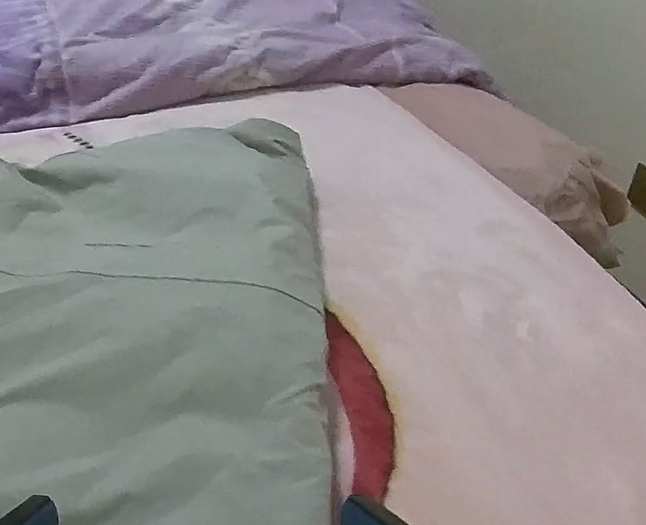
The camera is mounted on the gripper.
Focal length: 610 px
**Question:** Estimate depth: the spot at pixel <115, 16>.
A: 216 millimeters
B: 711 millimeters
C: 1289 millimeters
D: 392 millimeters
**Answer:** B

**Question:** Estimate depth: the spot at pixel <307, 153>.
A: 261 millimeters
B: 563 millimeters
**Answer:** B

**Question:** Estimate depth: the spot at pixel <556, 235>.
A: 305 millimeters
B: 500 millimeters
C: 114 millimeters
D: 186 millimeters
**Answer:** B

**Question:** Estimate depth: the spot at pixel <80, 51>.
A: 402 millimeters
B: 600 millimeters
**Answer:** B

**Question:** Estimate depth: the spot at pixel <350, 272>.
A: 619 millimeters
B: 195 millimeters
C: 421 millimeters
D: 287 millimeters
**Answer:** C

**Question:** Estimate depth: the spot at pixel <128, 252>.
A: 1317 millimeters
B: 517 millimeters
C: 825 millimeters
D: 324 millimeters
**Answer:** D

